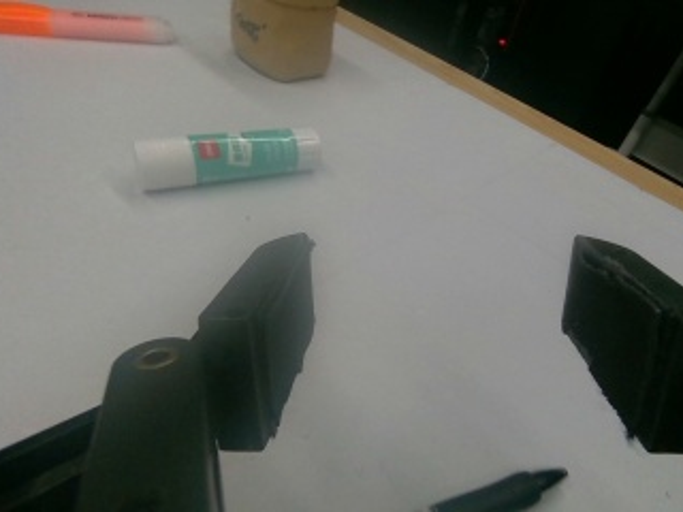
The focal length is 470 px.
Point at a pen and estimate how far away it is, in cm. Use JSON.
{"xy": [528, 485], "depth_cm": 15.7}
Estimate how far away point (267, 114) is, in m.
0.324
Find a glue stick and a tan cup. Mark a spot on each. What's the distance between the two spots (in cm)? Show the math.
Glue stick: at (191, 161), depth ≈ 23.2 cm
Tan cup: at (282, 28), depth ≈ 34.0 cm
Gap across the image ≈ 12.1 cm
Depth gap = 34.0 - 23.2 = 10.8 cm
Straight-line distance = √(gap across the image² + depth gap²) = √(12.1² + 10.8²) = 16.2 cm
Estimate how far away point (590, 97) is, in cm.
156.2
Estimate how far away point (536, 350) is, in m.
0.217
